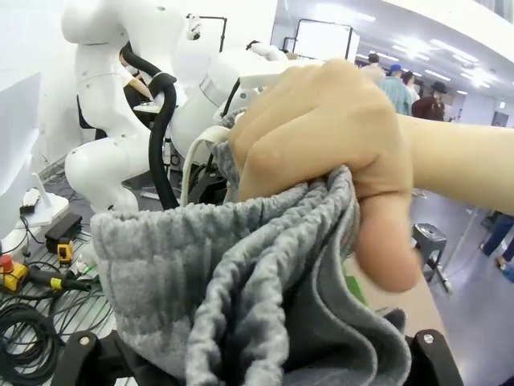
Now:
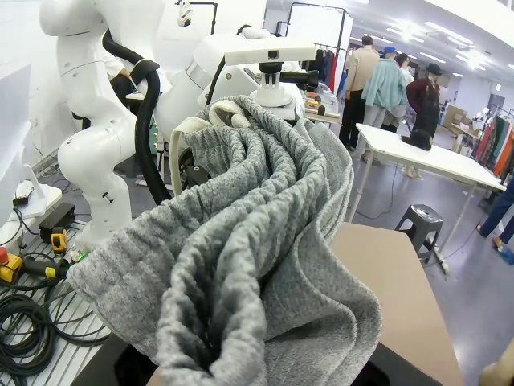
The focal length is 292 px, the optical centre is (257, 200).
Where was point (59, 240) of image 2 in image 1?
[65, 251]
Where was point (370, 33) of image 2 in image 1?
[376, 50]
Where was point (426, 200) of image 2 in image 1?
[430, 219]
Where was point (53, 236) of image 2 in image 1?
[59, 246]
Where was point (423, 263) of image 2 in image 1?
[427, 281]
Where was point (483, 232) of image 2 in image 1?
[486, 251]
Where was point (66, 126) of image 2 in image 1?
[72, 135]
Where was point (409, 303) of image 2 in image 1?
[415, 323]
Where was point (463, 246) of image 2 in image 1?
[466, 265]
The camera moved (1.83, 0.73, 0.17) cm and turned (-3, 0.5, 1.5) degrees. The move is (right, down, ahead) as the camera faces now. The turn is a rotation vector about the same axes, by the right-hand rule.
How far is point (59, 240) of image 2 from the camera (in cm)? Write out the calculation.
Same point in image 1: (65, 251)
Lens distortion: too large to triangulate
Depth ≈ 70.5 cm
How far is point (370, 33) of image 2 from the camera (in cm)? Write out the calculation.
Same point in image 1: (376, 50)
Lens distortion: too large to triangulate
Depth ≈ 513.9 cm
